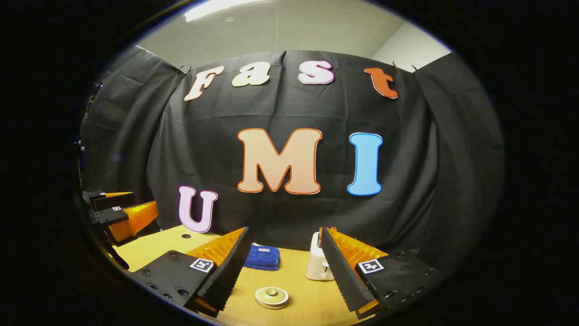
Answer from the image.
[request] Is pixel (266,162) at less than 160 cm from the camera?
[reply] Yes.
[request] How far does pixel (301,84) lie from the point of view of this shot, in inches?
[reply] Approximately 26.0 in.
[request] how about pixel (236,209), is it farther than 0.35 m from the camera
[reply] Yes.
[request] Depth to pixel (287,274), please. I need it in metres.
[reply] Pixel (287,274) sits about 0.407 m away.
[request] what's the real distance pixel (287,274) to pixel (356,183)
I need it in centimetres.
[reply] Just about 51.2 cm.
